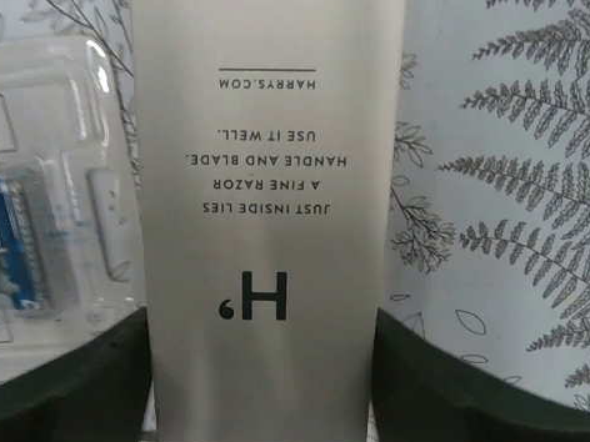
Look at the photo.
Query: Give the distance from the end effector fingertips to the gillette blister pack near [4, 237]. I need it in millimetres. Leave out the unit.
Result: 78
